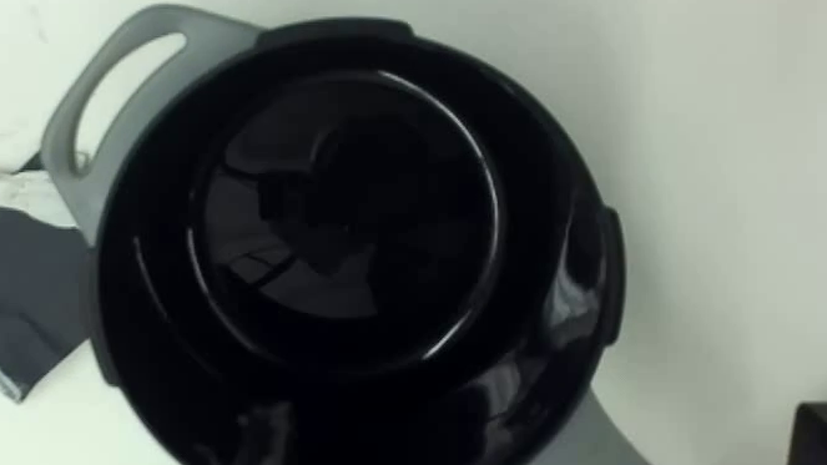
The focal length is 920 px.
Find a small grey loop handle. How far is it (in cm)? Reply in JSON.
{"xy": [216, 36], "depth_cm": 25.2}
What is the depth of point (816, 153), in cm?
27.4
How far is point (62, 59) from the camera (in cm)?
25.9
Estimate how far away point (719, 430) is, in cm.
29.8
